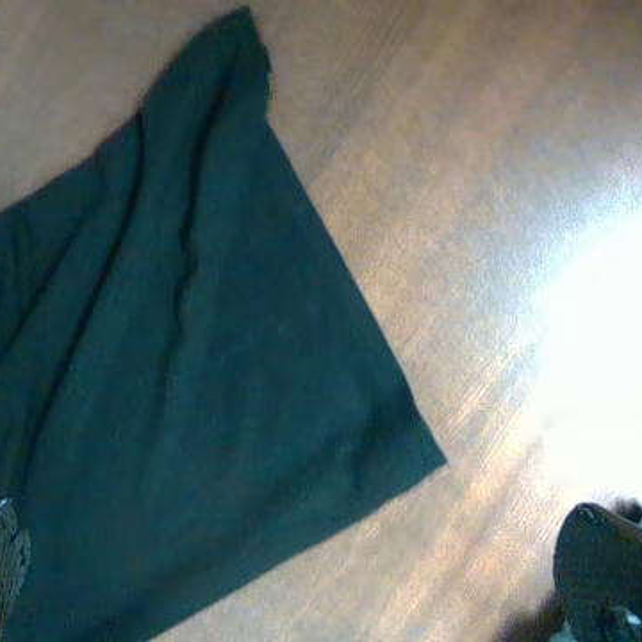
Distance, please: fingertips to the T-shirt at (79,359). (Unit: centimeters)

42.1

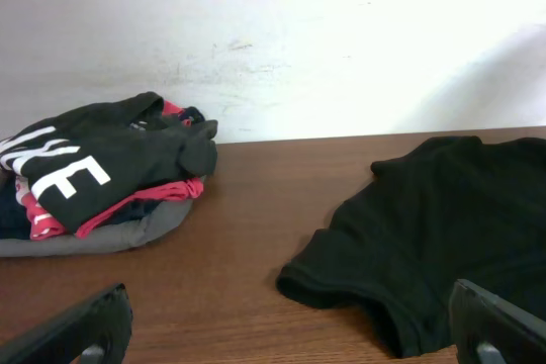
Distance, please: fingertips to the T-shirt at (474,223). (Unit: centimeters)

35.4

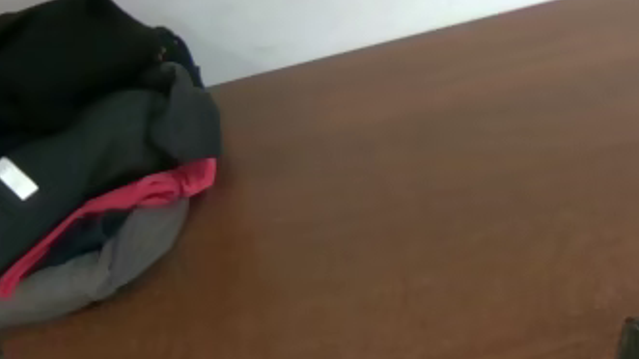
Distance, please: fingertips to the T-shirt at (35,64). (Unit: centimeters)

34.9

